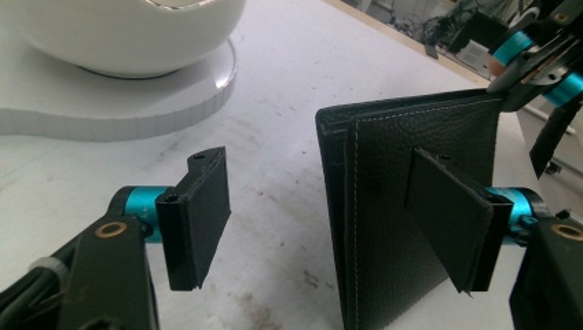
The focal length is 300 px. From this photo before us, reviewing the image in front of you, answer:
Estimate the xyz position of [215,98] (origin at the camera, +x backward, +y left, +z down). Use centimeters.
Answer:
(-18.7, 4.7, -4.1)

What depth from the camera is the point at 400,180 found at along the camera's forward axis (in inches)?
4.15

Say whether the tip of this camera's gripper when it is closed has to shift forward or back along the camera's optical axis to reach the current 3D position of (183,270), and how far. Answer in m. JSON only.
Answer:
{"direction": "back", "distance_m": 0.045}

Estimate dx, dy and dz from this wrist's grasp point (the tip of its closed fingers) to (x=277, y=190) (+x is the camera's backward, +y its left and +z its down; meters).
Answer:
(-0.054, 0.018, 0.008)

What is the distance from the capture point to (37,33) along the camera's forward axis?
125mm

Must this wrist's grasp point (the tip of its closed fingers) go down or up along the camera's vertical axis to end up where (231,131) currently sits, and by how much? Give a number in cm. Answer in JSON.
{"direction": "up", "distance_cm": 2.7}

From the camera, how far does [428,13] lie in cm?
265.1

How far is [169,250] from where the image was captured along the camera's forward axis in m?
0.066

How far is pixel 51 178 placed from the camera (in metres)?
0.130

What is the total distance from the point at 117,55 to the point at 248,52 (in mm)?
138

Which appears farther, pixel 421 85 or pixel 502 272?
pixel 421 85

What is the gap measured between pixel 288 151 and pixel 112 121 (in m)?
0.098

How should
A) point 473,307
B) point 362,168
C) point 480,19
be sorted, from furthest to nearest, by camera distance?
point 480,19, point 473,307, point 362,168

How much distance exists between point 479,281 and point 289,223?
0.325 ft

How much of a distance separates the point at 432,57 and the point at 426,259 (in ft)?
1.403

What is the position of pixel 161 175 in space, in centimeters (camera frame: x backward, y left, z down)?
(-14.9, 6.5, 0.6)

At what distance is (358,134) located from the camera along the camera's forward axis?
0.302 ft

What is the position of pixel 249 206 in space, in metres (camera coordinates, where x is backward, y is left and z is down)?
(-0.153, 0.021, 0.022)

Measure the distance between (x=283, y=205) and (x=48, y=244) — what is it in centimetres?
10.2

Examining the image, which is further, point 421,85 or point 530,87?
point 421,85

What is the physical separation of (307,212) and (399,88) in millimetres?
209

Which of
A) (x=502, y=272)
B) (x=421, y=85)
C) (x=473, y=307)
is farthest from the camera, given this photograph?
(x=421, y=85)

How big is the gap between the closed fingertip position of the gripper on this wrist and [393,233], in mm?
36

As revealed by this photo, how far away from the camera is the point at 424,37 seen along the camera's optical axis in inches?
96.50

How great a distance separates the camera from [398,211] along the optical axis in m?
0.108

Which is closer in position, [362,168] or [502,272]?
[362,168]

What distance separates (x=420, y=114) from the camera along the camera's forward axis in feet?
0.342
